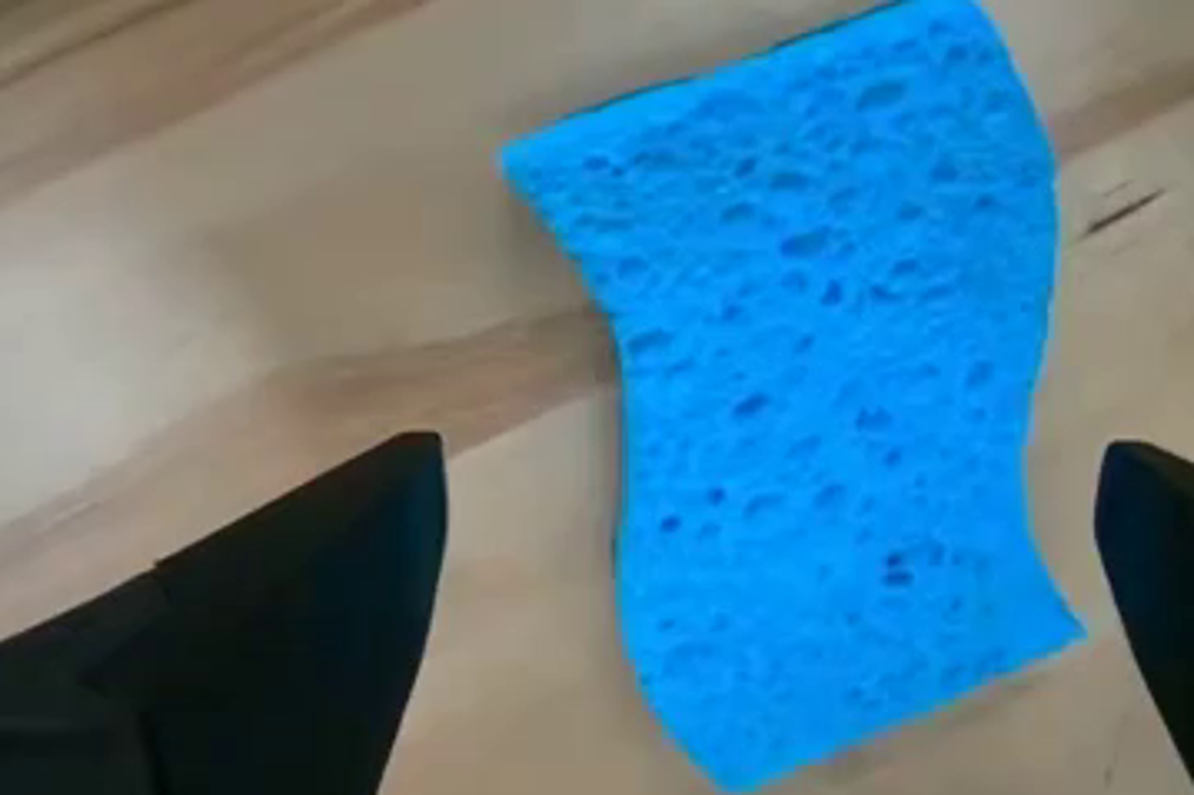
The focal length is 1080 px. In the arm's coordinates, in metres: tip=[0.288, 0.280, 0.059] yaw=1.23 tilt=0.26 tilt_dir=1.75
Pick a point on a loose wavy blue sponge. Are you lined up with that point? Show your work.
Loose wavy blue sponge: pixel (826, 367)
Spot straight below the gripper: (717, 402)
Offset right in the picture ≈ 0.014 m
Offset up in the picture ≈ 0.004 m
Picture right, in the arm's axes = (cos(yaw), sin(yaw)) = (cos(1.23), sin(1.23)) = (0.334, 0.942)
Picture up, in the arm's axes = (-sin(yaw), cos(yaw)) = (-0.942, 0.334)
Move = offset right × picture right + offset up × picture up = 0.014 × (0.334, 0.942) + 0.004 × (-0.942, 0.334) = (0.001, 0.015) m
Goal = tip + move = (0.288, 0.280) + (0.001, 0.015) = (0.289, 0.295) m
Length of the move = √(0.001² + 0.015²) = 0.015 m
Lined up (within 0.02 m)? 0.015 < 0.02, so yes
